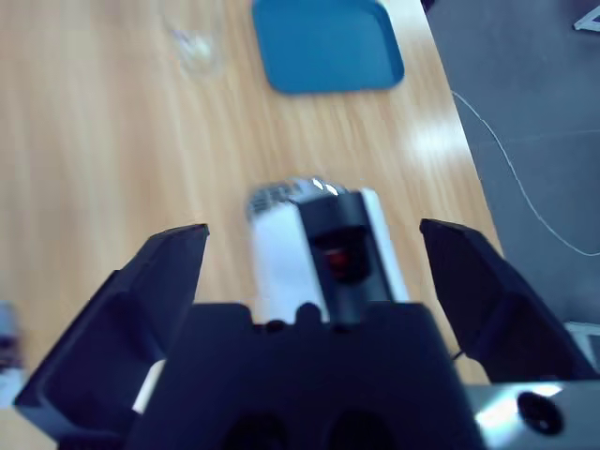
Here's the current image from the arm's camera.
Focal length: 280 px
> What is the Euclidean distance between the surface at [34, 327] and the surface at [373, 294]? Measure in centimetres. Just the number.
38.3
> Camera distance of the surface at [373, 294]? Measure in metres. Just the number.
0.182
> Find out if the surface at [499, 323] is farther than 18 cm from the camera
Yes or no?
no
